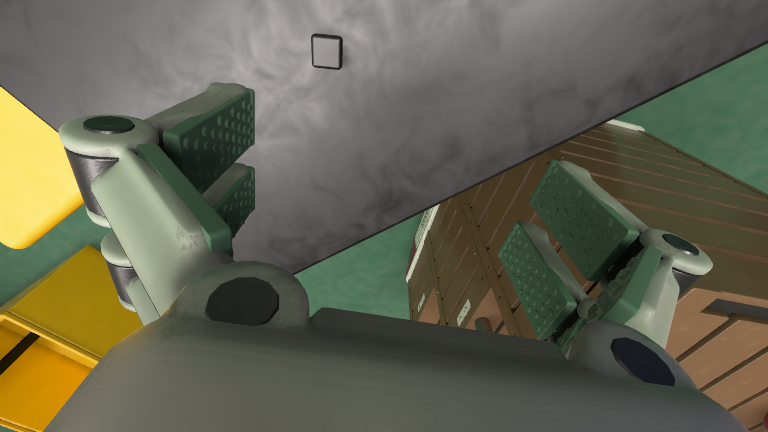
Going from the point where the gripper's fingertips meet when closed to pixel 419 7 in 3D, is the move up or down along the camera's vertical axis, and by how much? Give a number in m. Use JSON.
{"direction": "up", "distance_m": 0.221}

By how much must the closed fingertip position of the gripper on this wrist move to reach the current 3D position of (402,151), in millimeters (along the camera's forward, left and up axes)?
(321, -22, 80)

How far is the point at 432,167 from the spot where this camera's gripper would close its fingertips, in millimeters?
346

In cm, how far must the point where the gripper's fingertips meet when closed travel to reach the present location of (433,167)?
34.7

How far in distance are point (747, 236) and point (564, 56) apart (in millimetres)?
328

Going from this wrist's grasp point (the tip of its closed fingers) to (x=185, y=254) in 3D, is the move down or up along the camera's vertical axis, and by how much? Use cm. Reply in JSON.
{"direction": "down", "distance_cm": 1.9}

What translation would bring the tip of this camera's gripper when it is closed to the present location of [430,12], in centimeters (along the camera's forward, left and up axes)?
(22.6, -4.8, 21.7)

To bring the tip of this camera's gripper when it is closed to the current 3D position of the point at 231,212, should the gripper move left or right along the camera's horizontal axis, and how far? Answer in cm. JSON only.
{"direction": "left", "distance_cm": 5.8}

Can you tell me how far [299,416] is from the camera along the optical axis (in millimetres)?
28

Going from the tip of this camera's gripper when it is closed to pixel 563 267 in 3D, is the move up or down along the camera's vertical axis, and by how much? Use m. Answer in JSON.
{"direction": "down", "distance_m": 0.032}

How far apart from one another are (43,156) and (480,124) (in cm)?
74.5

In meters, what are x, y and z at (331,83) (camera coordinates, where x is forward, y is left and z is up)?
(0.398, 0.067, 0.168)

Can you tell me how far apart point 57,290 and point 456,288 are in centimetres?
149.6

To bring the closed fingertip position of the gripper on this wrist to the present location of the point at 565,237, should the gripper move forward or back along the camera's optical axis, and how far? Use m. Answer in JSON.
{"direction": "back", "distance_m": 0.022}

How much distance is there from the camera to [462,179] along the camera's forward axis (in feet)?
1.56

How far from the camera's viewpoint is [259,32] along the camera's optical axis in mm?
366

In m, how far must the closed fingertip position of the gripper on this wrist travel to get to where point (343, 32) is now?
0.32

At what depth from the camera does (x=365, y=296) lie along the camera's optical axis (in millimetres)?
1543

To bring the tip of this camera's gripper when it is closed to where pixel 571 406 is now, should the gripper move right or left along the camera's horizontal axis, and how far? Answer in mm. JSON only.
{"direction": "right", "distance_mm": 16}

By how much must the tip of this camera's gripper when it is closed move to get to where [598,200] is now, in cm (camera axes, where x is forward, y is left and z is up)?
(-3.1, -6.2, -0.8)
